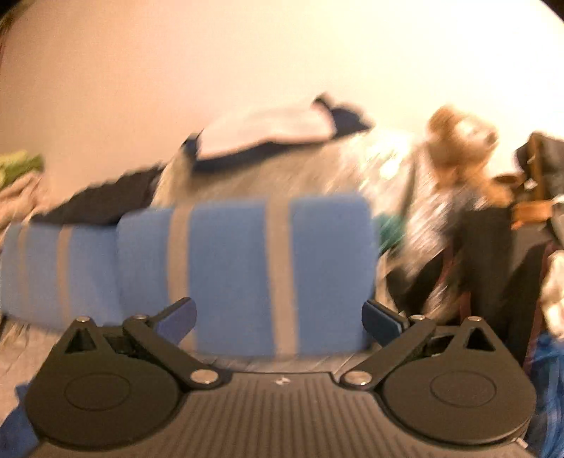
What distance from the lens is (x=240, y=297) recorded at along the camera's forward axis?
1.654 feet

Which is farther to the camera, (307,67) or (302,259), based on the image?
(307,67)

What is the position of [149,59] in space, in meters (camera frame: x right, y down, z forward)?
(-0.457, -0.624, 0.683)

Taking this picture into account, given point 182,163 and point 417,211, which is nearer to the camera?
point 417,211

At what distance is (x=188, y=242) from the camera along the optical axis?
1.695 ft

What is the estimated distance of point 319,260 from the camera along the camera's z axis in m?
0.490

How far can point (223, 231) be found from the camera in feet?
1.682

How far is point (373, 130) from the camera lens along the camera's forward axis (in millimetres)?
584

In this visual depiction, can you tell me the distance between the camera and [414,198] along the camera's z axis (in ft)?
1.847

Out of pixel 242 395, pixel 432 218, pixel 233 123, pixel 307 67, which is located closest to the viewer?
pixel 242 395

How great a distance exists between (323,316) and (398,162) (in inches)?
15.68

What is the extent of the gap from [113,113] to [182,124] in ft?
1.014

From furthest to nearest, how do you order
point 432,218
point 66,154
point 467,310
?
point 66,154 → point 432,218 → point 467,310

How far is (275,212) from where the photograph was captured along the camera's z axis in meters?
0.512

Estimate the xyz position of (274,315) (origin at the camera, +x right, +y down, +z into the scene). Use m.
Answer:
(-0.013, 0.152, 0.502)

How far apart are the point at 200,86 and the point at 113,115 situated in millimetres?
361

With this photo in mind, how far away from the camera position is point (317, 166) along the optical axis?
587 millimetres

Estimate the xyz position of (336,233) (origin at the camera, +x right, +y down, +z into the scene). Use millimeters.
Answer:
(104, -7, 490)

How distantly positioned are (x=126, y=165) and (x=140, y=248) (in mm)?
468

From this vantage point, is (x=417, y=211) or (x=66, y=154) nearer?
(x=417, y=211)

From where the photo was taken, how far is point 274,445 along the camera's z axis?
1.45 inches

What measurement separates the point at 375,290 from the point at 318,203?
8.05 inches

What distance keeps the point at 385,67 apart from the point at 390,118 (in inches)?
6.22
